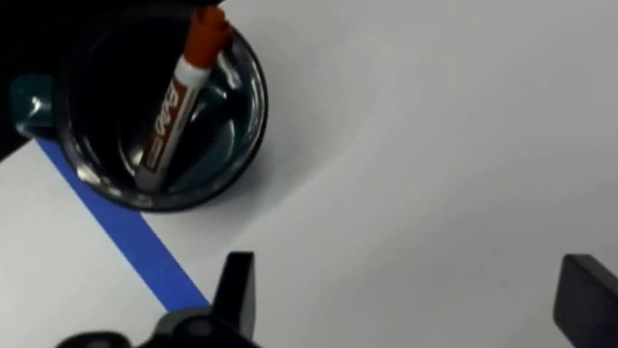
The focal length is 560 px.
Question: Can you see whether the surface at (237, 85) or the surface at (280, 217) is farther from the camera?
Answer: The surface at (280, 217).

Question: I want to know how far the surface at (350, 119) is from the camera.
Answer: Approx. 38.3 centimeters.

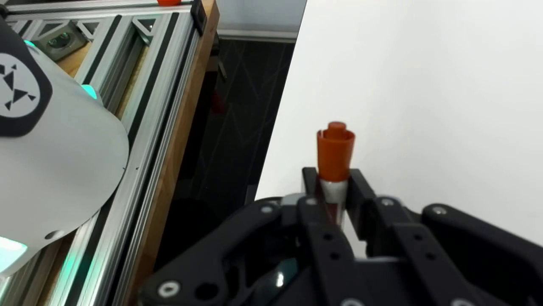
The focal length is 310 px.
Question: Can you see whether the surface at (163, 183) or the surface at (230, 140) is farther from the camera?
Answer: The surface at (230, 140).

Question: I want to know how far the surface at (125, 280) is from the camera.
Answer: Approx. 25.7 centimeters.

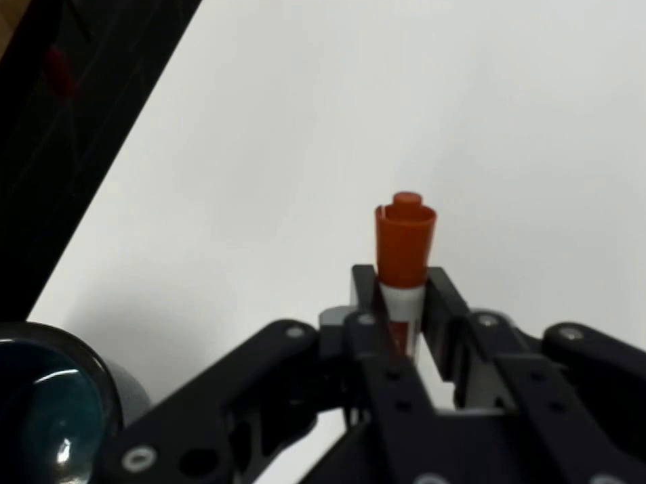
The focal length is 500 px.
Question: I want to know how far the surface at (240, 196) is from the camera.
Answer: Approx. 35.5 centimeters.

